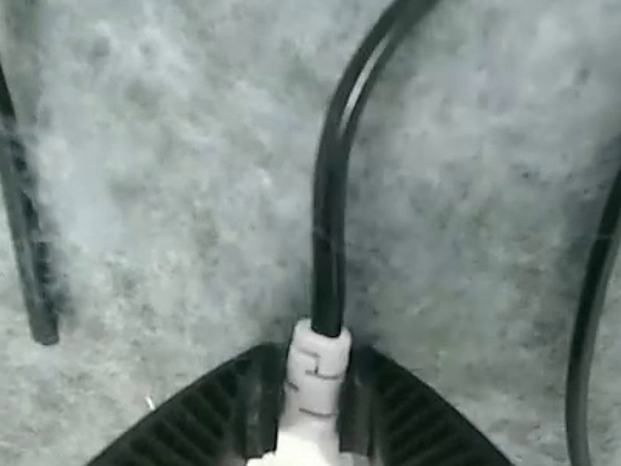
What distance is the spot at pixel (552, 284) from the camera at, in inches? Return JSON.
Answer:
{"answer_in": 4.4}
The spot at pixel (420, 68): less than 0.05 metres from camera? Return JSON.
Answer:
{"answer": false}
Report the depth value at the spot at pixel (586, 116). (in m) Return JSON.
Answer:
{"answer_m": 0.097}
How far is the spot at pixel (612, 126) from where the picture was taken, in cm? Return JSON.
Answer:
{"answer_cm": 9.8}
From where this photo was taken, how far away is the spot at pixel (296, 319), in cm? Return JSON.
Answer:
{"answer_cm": 12.0}
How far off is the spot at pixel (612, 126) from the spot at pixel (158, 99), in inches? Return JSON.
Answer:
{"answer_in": 2.5}
